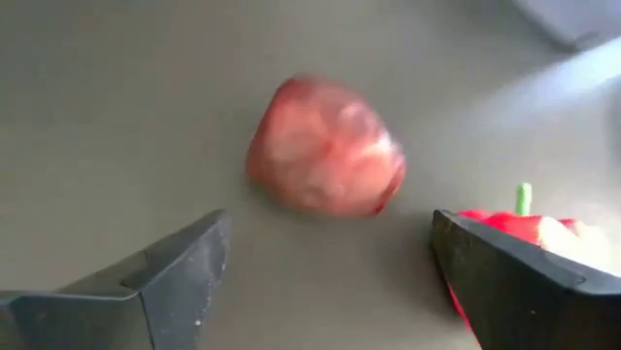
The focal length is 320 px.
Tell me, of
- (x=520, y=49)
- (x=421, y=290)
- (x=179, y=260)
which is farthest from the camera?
(x=520, y=49)

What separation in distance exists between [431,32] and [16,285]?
27.1 cm

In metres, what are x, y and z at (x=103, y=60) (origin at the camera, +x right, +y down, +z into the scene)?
(-0.107, -0.059, 0.161)

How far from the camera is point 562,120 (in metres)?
0.232

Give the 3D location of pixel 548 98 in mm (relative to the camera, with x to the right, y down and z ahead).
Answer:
(179, -58, 234)

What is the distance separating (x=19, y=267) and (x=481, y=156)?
0.824 feet

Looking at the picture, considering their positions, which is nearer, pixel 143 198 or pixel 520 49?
pixel 143 198

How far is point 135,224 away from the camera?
0.481ft

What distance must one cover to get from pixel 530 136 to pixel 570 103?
55mm

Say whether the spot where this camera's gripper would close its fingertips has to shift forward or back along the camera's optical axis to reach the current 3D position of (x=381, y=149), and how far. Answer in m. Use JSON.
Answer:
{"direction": "forward", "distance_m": 0.022}

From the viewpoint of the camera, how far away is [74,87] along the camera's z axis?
155 millimetres

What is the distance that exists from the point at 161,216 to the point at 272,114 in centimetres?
7.4

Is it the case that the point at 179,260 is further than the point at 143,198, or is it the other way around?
the point at 143,198

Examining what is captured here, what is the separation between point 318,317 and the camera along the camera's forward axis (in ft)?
0.511

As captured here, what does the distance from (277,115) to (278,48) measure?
0.262ft

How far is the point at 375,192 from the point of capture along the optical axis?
0.448ft

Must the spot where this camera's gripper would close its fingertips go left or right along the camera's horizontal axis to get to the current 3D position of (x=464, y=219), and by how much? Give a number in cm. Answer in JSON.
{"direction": "right", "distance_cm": 3.6}

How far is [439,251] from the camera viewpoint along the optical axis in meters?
0.104

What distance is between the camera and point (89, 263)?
0.138 metres

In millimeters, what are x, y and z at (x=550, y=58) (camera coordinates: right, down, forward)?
(189, -92, 246)

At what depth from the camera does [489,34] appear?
0.237m

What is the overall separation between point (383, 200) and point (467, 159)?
0.301 ft

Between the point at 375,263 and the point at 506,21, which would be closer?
the point at 375,263

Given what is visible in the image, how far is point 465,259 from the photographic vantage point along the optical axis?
8.9cm

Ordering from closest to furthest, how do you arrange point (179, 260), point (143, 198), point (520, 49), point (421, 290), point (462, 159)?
1. point (179, 260)
2. point (143, 198)
3. point (421, 290)
4. point (462, 159)
5. point (520, 49)

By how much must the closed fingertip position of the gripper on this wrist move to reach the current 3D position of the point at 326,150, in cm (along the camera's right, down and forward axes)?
(-0.4, -2.9, 1.6)

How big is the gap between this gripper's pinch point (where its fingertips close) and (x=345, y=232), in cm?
6.3
